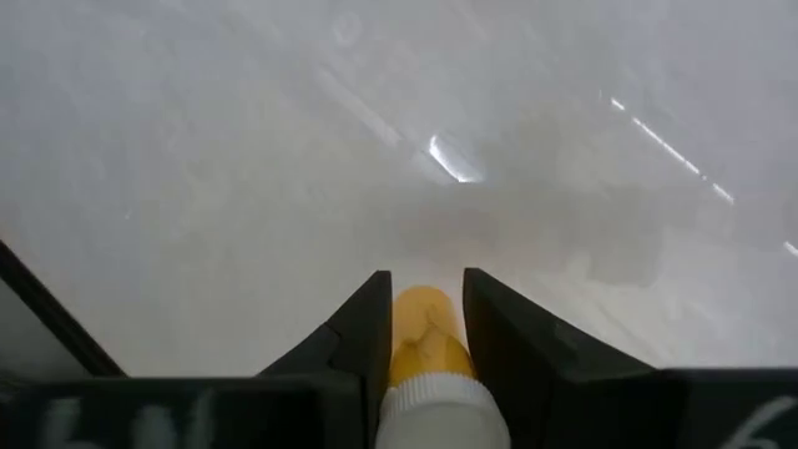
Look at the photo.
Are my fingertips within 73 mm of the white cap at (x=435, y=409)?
Yes
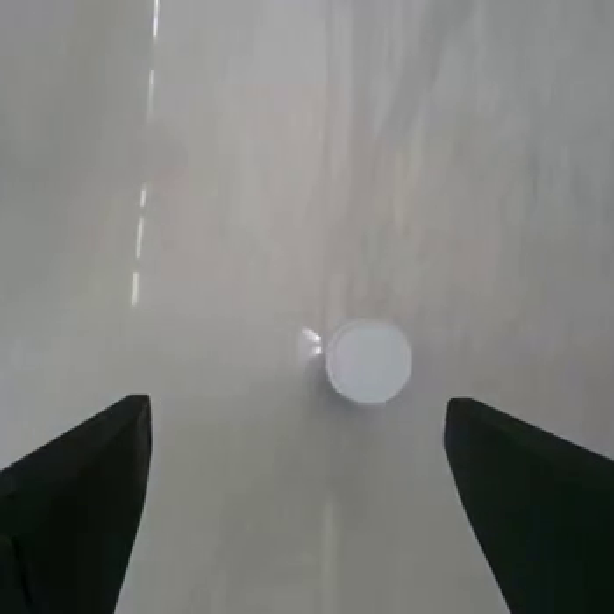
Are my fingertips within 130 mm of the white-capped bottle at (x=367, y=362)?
Yes
